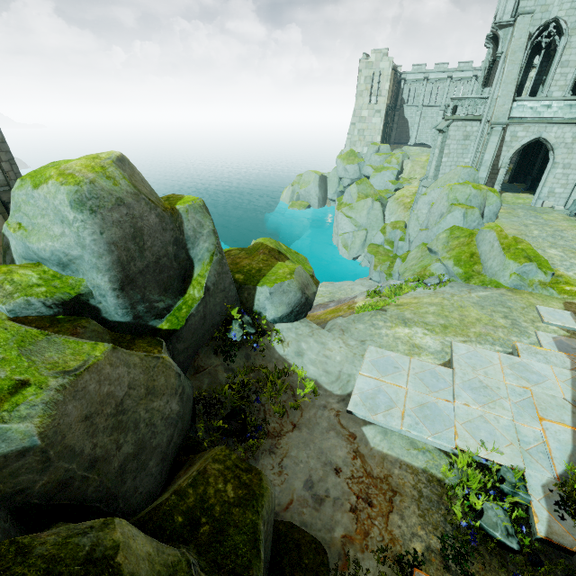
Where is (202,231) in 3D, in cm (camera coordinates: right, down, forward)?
(-190, -125, 638)

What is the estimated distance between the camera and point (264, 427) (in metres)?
6.06

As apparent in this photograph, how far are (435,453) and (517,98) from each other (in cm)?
2640

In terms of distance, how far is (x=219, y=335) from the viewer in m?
7.09

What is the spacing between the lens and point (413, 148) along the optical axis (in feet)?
175

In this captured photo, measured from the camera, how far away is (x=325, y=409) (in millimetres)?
6605

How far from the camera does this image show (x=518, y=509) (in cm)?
487

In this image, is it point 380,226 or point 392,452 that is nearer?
point 392,452

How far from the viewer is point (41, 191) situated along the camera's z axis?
4656mm

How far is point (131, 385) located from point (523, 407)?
7.96 metres

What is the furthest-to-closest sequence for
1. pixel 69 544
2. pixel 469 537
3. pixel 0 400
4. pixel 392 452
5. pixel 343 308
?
pixel 343 308 > pixel 392 452 > pixel 469 537 > pixel 0 400 > pixel 69 544

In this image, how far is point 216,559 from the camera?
2664 millimetres

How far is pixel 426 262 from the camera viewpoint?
52.5 feet

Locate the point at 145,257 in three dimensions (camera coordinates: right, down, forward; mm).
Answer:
(-2709, -573, 5469)

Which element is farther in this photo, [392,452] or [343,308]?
[343,308]

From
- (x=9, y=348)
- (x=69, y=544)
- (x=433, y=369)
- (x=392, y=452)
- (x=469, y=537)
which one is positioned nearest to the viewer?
(x=69, y=544)

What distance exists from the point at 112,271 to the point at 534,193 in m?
34.0

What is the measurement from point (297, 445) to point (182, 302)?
12.5 feet

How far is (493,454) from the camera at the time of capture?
18.2ft

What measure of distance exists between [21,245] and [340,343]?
745 cm

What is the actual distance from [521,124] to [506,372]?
22620mm

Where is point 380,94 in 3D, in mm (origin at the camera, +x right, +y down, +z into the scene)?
(13884, -29054, 43344)

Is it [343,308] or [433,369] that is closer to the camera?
[433,369]
